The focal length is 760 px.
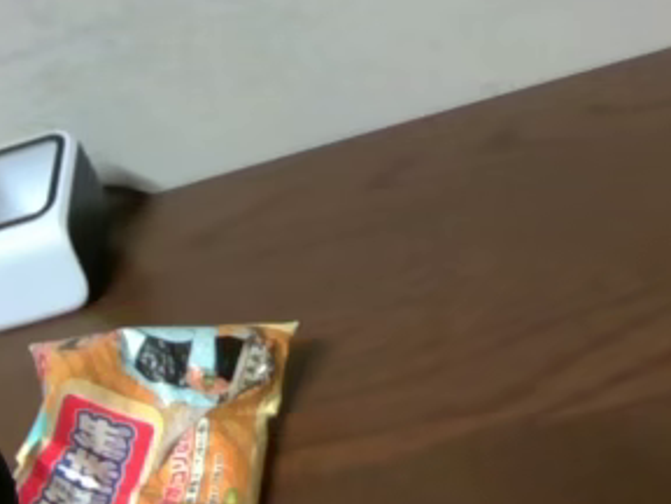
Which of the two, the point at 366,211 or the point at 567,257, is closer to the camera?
the point at 567,257

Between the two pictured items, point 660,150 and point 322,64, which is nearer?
point 660,150

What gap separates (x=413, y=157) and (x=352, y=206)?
2.62 inches

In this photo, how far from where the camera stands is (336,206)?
51.3cm

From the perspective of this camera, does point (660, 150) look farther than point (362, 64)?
No

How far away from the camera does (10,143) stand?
0.61 m

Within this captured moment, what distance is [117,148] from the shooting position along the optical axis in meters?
0.61

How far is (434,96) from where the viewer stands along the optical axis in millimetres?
587

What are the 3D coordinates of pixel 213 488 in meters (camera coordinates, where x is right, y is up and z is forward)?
(-0.047, -0.092, 0.301)

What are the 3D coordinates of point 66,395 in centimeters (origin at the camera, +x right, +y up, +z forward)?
(-10.8, -5.8, 31.3)

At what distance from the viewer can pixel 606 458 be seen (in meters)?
0.28

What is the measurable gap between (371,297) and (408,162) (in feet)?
0.50

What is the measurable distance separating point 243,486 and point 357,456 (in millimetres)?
49

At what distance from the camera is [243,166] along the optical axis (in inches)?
24.32

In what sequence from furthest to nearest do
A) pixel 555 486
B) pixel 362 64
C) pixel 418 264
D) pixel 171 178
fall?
pixel 171 178
pixel 362 64
pixel 418 264
pixel 555 486

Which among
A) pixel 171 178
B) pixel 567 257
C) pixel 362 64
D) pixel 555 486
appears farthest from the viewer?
pixel 171 178

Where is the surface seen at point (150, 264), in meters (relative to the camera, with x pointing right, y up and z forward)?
(-0.126, -0.008, 0.527)

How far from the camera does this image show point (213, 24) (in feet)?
1.83

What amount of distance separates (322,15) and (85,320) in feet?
0.89

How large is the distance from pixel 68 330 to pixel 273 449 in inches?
7.99

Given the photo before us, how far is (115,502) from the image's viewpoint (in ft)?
0.98

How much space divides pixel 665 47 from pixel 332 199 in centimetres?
28.7

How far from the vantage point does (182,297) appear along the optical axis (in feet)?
1.57
